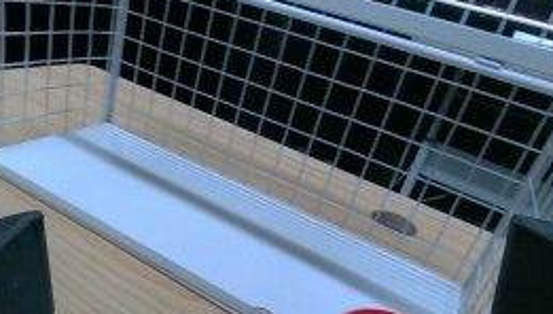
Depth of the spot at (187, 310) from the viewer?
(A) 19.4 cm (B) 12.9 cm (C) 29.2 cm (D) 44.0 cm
(C)
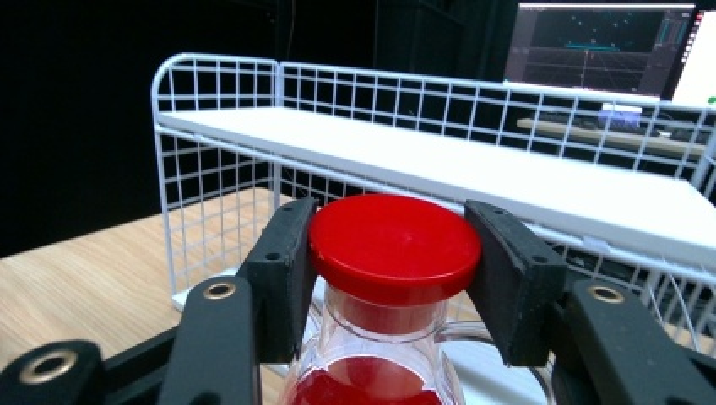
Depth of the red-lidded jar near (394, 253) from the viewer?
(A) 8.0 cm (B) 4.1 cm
(A)
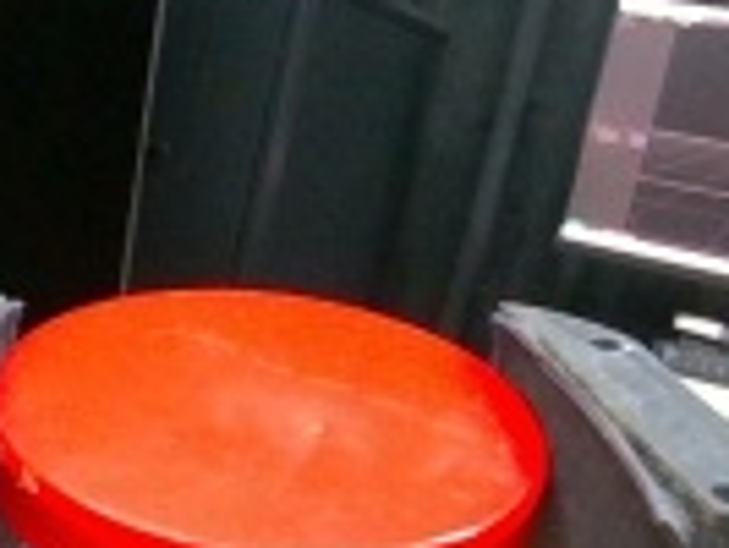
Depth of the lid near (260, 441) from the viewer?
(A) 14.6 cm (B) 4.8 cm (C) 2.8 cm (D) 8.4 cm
(D)
